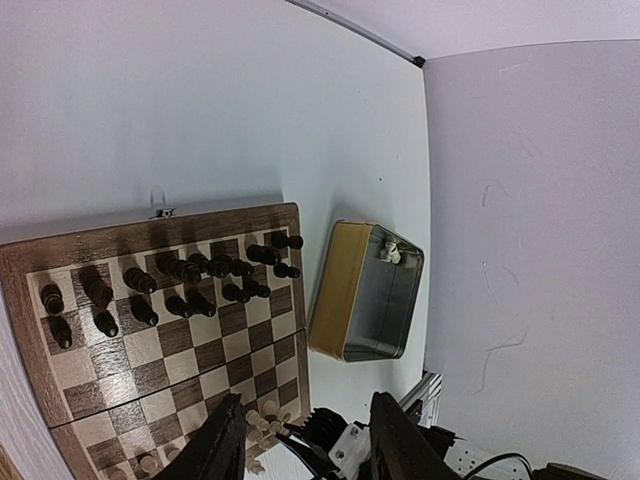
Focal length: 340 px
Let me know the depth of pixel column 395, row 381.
around 63.2 centimetres
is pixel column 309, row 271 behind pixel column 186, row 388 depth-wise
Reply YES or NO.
YES
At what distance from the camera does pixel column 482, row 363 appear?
around 68.1 centimetres
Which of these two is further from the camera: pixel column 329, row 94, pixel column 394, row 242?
pixel column 394, row 242
